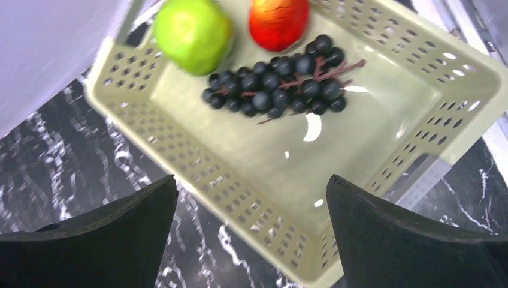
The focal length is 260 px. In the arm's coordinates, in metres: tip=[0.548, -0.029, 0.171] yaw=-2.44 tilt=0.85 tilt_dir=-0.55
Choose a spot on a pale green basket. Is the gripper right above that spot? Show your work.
Pale green basket: at (239, 186)
Spot straight below the gripper: (294, 154)
Gap right in the picture ≈ -0.059 m
Gap up in the picture ≈ -0.035 m
Picture right, in the arm's axes = (cos(yaw), sin(yaw)) = (cos(-2.44), sin(-2.44)) = (-0.764, -0.645)
Picture up, in the arm's axes = (-sin(yaw), cos(yaw)) = (0.645, -0.764)
Move = gap right × picture right + gap up × picture up = -0.059 × (-0.764, -0.645) + (-0.035) × (0.645, -0.764) = (0.023, 0.065) m
Target = tip + move = (0.548, -0.029) + (0.023, 0.065) = (0.571, 0.036) m
Length of the move = √(0.023² + 0.065²) = 0.069 m
Lined up (within 0.02 m)? 0.069 ≥ 0.02, so no
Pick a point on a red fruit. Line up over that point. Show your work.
Red fruit: at (278, 21)
Spot straight below the gripper: (294, 154)
Gap right in the picture ≈ -0.005 m
Gap up in the picture ≈ 0.121 m
Picture right, in the arm's axes = (cos(yaw), sin(yaw)) = (cos(-2.44), sin(-2.44)) = (-0.764, -0.645)
Picture up, in the arm's axes = (-sin(yaw), cos(yaw)) = (0.645, -0.764)
Move = gap right × picture right + gap up × picture up = -0.005 × (-0.764, -0.645) + 0.121 × (0.645, -0.764) = (0.082, -0.089) m
Target = tip + move = (0.548, -0.029) + (0.082, -0.089) = (0.630, -0.118) m
Length of the move = √(0.082² + (-0.089)²) = 0.121 m
Lined up to begin with (within 0.02 m)? 0.121 ≥ 0.02, so no
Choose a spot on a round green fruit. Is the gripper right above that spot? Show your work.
Round green fruit: at (193, 33)
Spot straight below the gripper: (294, 154)
Gap right in the picture ≈ -0.079 m
Gap up in the picture ≈ 0.114 m
Picture right, in the arm's axes = (cos(yaw), sin(yaw)) = (cos(-2.44), sin(-2.44)) = (-0.764, -0.645)
Picture up, in the arm's axes = (-sin(yaw), cos(yaw)) = (0.645, -0.764)
Move = gap right × picture right + gap up × picture up = -0.079 × (-0.764, -0.645) + 0.114 × (0.645, -0.764) = (0.134, -0.036) m
Target = tip + move = (0.548, -0.029) + (0.134, -0.036) = (0.682, -0.065) m
Length of the move = √(0.134² + (-0.036)²) = 0.139 m
Lined up (within 0.02 m)? 0.139 ≥ 0.02, so no
